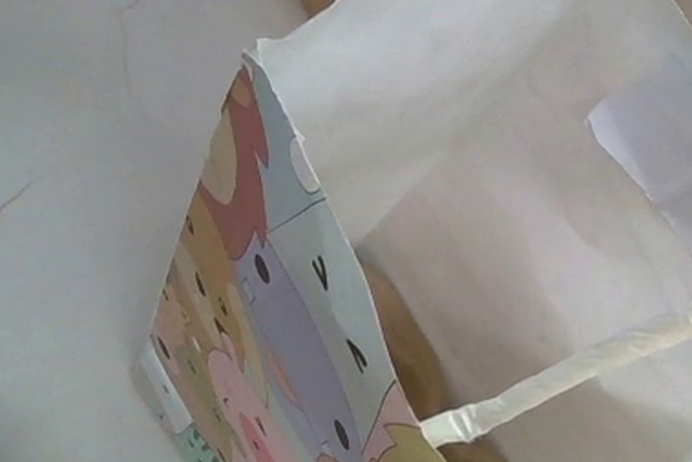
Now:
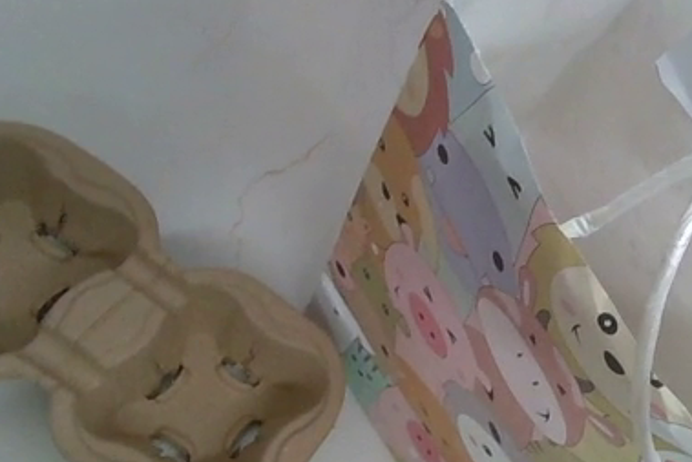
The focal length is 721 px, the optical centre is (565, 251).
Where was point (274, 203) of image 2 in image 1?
out of view
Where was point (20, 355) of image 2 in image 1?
out of view
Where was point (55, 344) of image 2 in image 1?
out of view
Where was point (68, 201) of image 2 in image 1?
out of view
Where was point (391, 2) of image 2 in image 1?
out of view
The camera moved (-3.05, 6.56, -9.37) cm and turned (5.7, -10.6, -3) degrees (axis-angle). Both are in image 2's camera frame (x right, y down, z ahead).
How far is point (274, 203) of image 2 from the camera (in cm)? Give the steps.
In image 1: out of view, so can't triangulate
Depth ~ 42.2 cm
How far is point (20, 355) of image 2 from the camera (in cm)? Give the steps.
In image 1: out of view, so can't triangulate
Depth ~ 29.3 cm
